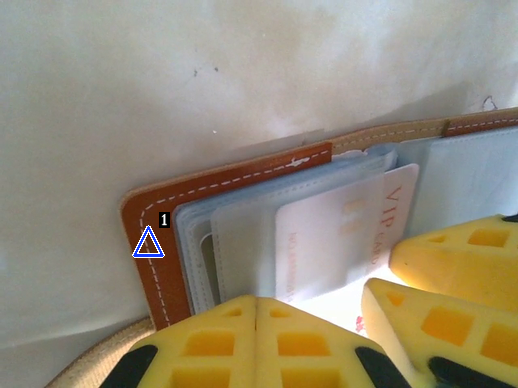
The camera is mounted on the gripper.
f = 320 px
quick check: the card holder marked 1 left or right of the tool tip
Left.
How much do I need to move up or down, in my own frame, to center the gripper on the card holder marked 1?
Up: 2.9 cm.
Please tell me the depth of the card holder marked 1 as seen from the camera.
7.5 cm.
